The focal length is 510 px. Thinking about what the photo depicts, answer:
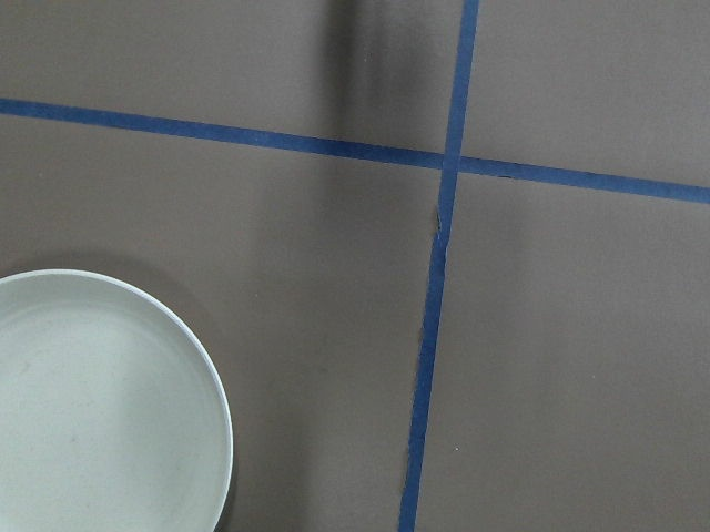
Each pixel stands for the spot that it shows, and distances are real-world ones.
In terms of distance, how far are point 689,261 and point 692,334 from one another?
4.6 centimetres

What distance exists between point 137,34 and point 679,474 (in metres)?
0.437

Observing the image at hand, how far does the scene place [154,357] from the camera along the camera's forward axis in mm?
314

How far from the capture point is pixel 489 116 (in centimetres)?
32.4

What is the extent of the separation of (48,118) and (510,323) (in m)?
0.317

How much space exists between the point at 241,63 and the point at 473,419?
0.872 ft

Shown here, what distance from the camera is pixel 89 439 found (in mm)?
316

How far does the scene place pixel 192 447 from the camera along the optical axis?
1.025 feet

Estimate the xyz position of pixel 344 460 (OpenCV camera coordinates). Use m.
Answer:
(-0.007, 0.121, 0.316)

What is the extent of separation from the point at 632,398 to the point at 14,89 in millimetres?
433

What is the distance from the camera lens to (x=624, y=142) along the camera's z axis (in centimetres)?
32.4

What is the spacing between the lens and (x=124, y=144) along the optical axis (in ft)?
1.057

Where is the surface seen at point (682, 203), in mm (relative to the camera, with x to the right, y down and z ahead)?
(206, -38, 323)

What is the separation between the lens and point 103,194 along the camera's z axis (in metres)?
0.322

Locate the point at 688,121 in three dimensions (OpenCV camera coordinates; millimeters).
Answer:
(211, -91, 325)

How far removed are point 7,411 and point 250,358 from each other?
0.501 feet

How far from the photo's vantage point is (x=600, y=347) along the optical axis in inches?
12.55

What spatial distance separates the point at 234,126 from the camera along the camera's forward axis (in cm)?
32.2
